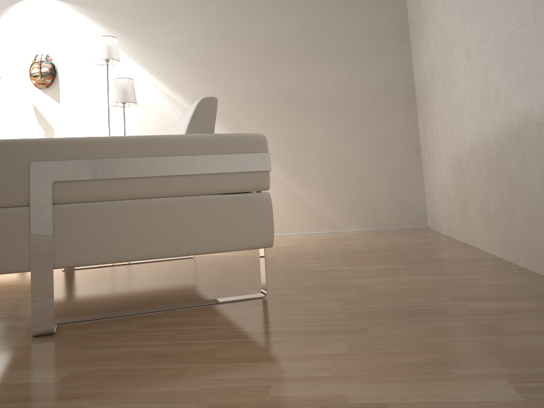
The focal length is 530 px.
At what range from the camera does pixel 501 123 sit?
2.27m

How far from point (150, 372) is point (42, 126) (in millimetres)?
4079

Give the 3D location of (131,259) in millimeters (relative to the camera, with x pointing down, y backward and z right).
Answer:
(169, -1667, -433)

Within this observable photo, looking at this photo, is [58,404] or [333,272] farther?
[333,272]

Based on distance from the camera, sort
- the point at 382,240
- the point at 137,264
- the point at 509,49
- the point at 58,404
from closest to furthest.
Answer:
the point at 58,404 → the point at 509,49 → the point at 137,264 → the point at 382,240

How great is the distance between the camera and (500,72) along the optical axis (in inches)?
86.9

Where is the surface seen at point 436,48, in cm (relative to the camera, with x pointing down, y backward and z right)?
(-101, -338, 108)

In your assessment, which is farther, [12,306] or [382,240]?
[382,240]

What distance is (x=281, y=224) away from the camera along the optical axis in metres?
4.50

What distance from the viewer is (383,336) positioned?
4.50 ft

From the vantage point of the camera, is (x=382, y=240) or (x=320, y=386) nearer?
(x=320, y=386)

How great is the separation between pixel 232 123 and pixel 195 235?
9.52 ft

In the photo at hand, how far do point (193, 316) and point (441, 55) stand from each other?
7.88 feet

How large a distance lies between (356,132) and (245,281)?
2.42 metres

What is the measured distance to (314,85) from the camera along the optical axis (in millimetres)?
4430

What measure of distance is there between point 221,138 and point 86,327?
2.34 ft

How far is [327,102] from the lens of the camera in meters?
4.42

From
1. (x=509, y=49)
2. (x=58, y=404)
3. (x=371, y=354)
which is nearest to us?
(x=58, y=404)

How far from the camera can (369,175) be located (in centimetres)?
440

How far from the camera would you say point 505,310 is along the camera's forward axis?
61.0 inches

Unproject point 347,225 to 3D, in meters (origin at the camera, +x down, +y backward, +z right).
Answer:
(0.17, -4.44, 0.62)

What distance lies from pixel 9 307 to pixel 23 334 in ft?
1.70

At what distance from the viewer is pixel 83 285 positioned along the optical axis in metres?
2.50
